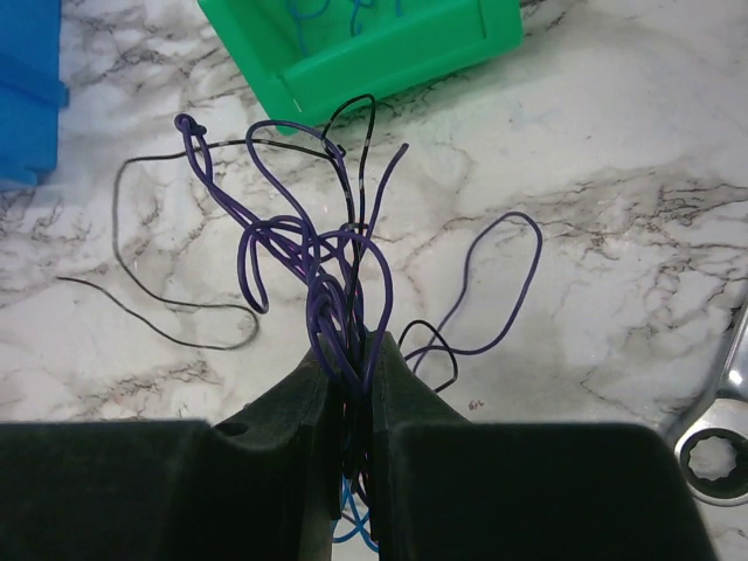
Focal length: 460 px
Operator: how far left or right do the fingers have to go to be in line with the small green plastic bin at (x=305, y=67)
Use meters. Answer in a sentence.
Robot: Measured left/right from the fingertips, the small green plastic bin at (x=305, y=67) sits 0.025 m left.
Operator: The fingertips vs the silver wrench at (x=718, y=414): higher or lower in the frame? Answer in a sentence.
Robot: In the frame, the fingertips appear higher than the silver wrench at (x=718, y=414).
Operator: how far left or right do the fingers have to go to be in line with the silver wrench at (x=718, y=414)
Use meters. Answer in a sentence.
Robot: Measured left/right from the fingertips, the silver wrench at (x=718, y=414) sits 0.148 m right.
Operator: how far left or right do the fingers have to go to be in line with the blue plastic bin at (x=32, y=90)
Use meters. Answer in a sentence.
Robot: Measured left/right from the fingertips, the blue plastic bin at (x=32, y=90) sits 0.203 m left.
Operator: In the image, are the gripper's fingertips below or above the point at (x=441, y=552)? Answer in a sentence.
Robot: In the image, the gripper's fingertips are above the point at (x=441, y=552).
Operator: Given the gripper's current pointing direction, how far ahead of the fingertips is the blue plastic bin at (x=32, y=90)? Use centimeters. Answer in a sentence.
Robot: The remaining forward travel before the fingers are even with the blue plastic bin at (x=32, y=90) is 18.9 cm.
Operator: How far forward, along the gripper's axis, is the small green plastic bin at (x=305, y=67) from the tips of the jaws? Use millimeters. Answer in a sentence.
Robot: Only counting the approach direction, the small green plastic bin at (x=305, y=67) is forward of the fingertip plane by 125 mm.
